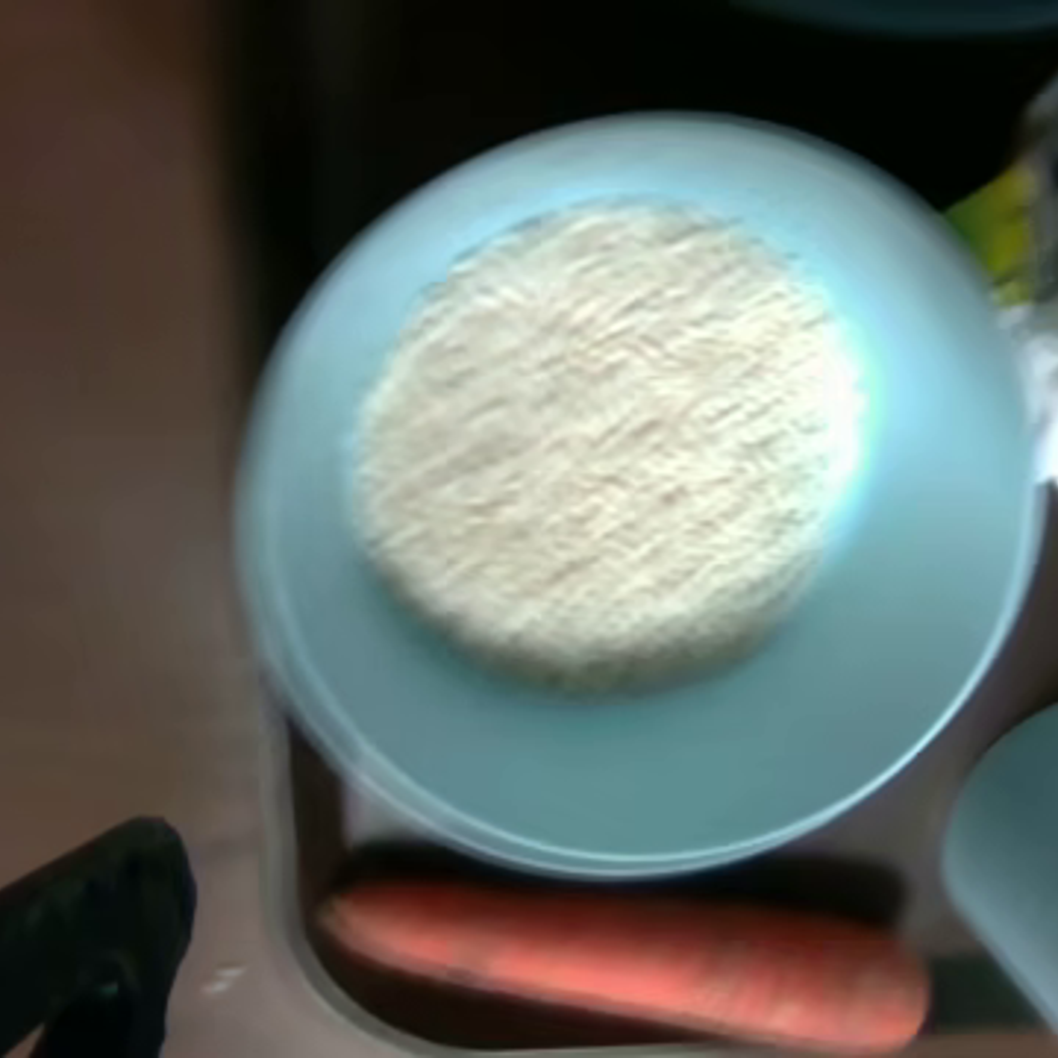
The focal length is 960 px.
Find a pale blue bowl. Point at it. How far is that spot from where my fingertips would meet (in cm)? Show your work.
Where the fingertips would meet: at (632, 868), depth ≈ 9.5 cm
Pale blue bowl: at (656, 783), depth ≈ 17.3 cm
Ahead = object depth - fingertip depth = 17.3 - 9.5 = 7.8 cm
Right of the fingertips ≈ 0.4 cm
Down from the fingertips ≈ 1.2 cm
Straight-line distance = √(ahead² + right² + down²) = √(7.8² + 0.4² + 1.2²) = 7.9 cm
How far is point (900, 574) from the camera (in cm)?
16.9
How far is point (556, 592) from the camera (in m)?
0.176
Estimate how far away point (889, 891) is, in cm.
23.5
